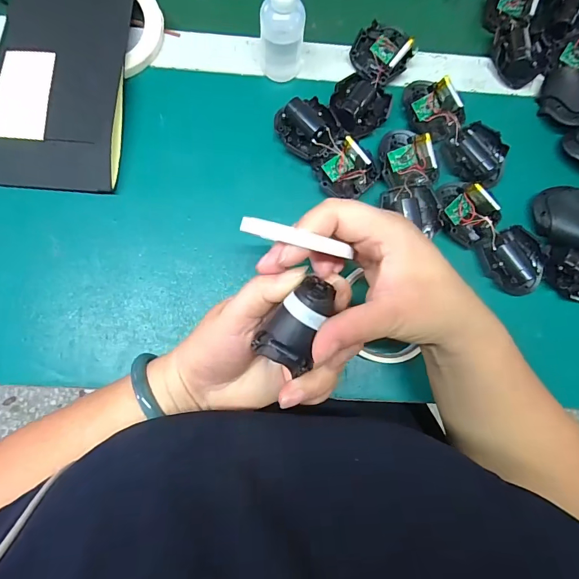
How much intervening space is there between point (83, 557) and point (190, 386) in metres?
0.12

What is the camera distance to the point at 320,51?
1.241 ft

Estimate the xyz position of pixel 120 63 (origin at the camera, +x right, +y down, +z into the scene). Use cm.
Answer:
(-15.2, -20.4, 34.8)

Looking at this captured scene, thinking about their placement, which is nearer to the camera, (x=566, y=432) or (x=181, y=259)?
(x=566, y=432)

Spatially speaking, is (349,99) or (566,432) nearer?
(566,432)

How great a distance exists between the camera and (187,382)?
258 mm

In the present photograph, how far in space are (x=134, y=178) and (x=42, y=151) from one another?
0.08m

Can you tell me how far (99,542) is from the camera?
0.478 ft

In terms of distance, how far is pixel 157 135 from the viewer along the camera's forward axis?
358mm

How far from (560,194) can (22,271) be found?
0.49m

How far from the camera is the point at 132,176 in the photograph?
352mm

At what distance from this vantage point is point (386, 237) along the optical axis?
0.22m

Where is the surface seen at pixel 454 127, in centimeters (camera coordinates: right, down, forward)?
(15.3, -15.1, 36.0)

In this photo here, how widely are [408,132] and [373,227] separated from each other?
0.19 m

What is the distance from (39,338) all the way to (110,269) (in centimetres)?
8.2

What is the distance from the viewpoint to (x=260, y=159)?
1.197 ft

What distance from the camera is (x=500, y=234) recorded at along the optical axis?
36.0 cm

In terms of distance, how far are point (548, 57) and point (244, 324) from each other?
39.5 centimetres

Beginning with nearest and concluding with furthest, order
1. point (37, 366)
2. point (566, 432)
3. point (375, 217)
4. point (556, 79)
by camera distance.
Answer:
point (375, 217) → point (566, 432) → point (37, 366) → point (556, 79)

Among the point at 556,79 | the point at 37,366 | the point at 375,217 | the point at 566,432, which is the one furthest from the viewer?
the point at 556,79

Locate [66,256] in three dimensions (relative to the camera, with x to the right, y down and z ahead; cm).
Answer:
(-19.9, -2.9, 34.6)

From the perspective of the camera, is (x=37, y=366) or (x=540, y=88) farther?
(x=540, y=88)

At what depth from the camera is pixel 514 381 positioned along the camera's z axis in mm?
254
